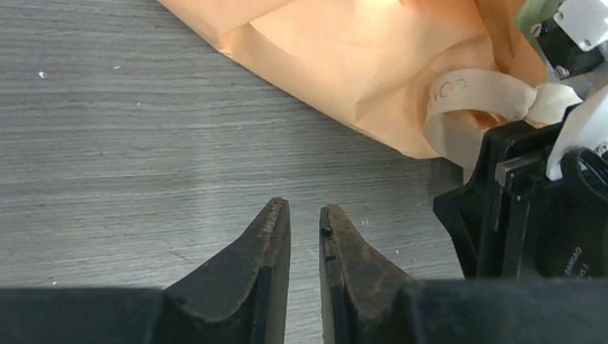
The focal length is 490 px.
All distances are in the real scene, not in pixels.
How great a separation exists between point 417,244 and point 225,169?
146 mm

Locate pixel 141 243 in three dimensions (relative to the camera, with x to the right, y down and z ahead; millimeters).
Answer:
(-89, 39, 270)

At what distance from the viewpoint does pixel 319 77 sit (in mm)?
252

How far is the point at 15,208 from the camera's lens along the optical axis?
0.805ft

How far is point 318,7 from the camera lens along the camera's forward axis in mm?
233

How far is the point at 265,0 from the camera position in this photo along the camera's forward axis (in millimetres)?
223

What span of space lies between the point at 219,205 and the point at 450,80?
148mm

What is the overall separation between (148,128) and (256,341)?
21.7 cm

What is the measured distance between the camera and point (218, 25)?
0.240m

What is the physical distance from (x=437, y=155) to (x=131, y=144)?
7.12 inches

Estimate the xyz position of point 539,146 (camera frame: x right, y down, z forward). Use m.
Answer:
(0.106, -0.012, 0.217)

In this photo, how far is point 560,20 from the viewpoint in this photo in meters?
0.183

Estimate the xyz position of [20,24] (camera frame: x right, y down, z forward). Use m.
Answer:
(-0.142, -0.074, 0.242)

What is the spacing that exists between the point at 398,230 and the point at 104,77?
0.208m

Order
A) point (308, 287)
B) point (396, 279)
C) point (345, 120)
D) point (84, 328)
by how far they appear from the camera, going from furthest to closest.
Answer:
point (308, 287)
point (345, 120)
point (396, 279)
point (84, 328)

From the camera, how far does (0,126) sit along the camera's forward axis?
0.241m

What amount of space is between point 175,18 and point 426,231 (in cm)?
21.6

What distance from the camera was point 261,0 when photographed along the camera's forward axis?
0.732 feet

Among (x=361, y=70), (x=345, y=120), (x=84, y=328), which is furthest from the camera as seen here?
(x=345, y=120)

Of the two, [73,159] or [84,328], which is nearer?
[84,328]

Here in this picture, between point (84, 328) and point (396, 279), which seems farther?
point (396, 279)

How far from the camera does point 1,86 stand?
24.0 cm

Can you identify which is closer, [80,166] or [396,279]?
[396,279]
